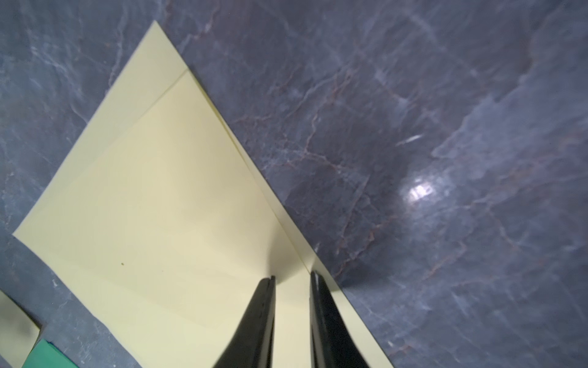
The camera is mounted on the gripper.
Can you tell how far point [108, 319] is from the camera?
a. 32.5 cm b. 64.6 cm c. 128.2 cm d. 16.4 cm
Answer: d
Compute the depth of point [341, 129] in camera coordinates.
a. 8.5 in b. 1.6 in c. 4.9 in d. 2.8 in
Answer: d
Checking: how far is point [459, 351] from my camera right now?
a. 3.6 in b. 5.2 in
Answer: a
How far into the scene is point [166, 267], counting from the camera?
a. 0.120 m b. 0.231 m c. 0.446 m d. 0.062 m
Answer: a
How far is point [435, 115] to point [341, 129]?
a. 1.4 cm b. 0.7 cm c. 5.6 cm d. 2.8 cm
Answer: d
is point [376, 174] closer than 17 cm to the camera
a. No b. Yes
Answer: b
